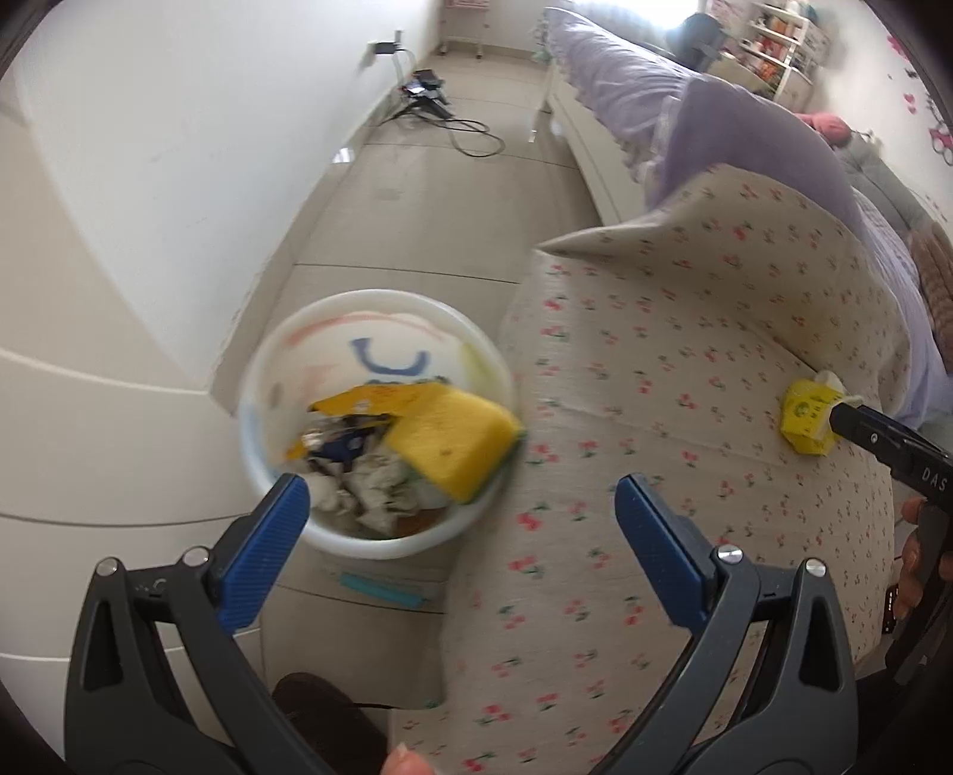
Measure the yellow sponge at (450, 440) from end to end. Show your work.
Real size ≈ 5.8 cm
Edge pixels: (423, 475), (483, 398)
Size in pixels = √((483 - 423)² + (475 - 398)²) = 98 px
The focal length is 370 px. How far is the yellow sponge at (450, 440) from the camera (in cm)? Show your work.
Depth = focal length · real size / size in pixels = 370 · 5.8 / 98 = 21.9 cm
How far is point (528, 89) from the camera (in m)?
1.474
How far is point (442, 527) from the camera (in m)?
0.198
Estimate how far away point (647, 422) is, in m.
0.227
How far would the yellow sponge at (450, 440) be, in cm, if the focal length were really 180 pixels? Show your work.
Depth = focal length · real size / size in pixels = 180 · 5.8 / 98 = 10.7 cm
